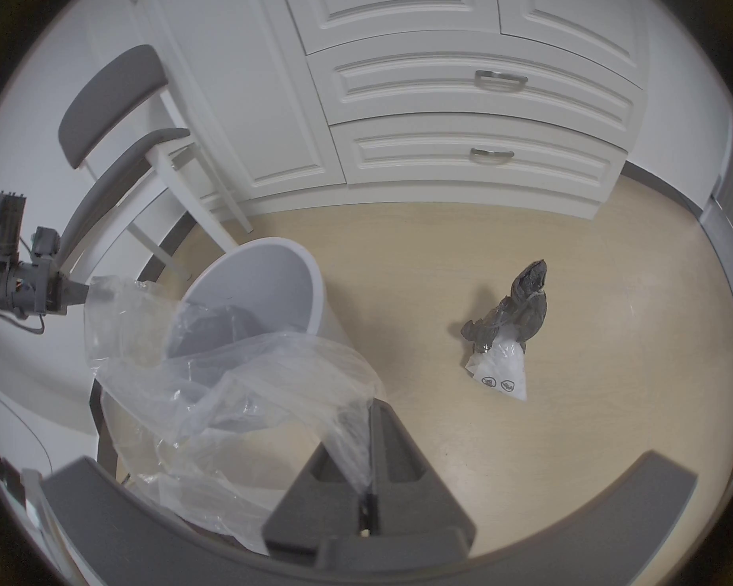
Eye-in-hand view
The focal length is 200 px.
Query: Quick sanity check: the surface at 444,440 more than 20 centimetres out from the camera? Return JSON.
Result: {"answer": true}
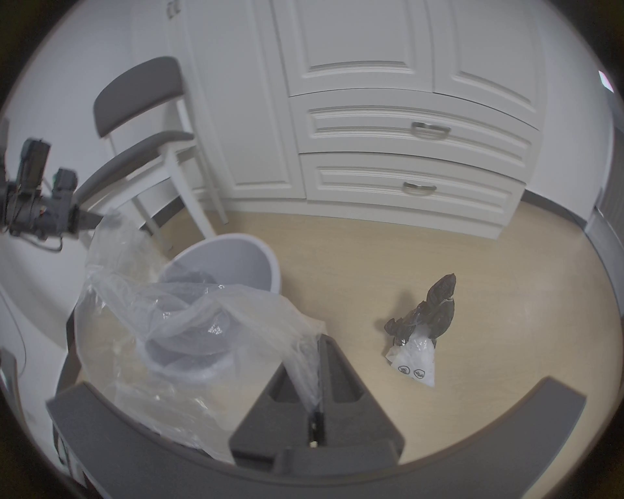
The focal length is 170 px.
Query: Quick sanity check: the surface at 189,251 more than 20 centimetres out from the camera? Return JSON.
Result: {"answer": true}
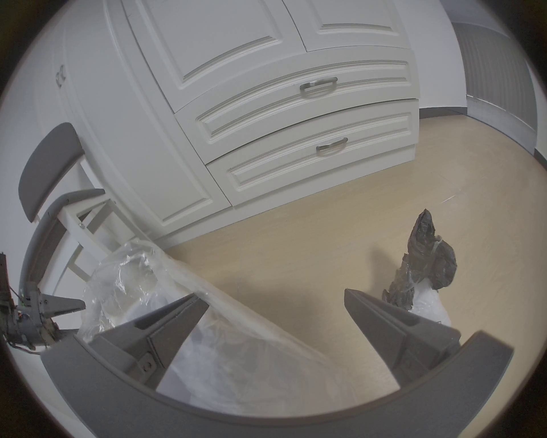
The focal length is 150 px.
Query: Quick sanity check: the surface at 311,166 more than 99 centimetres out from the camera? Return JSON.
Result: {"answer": false}
